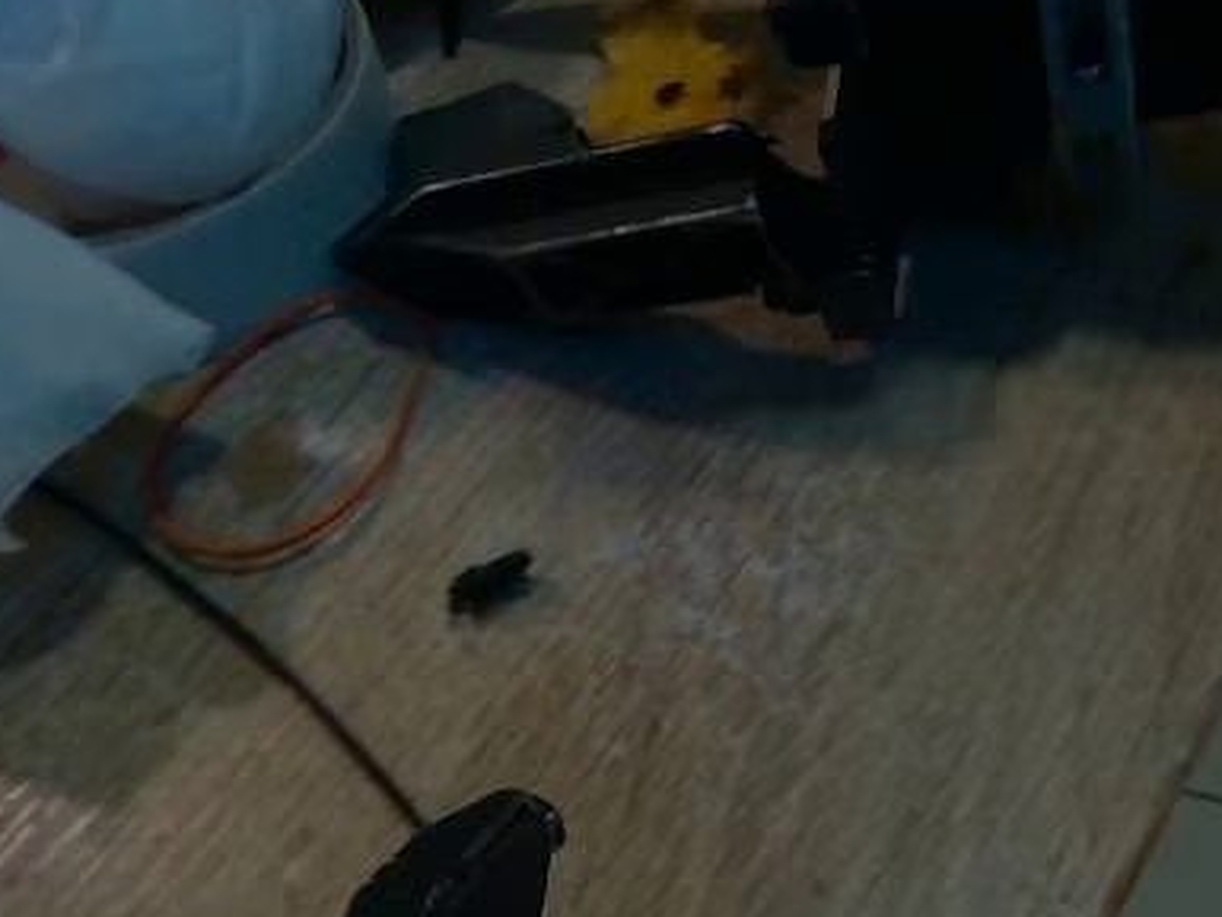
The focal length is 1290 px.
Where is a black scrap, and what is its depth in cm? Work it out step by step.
Pixel: (491, 584)
Opposite edges: (450, 602), (530, 570)
Size in pixels = √((530 − 450)² + (602 − 570)²) = 86 px
Physical size ≈ 1.1 cm
Depth = focal length × physical size / size in pixels = 1290 × 1.1 / 86 = 16.5 cm
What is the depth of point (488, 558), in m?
0.178
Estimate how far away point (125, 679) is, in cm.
16.9
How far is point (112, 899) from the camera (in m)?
0.152
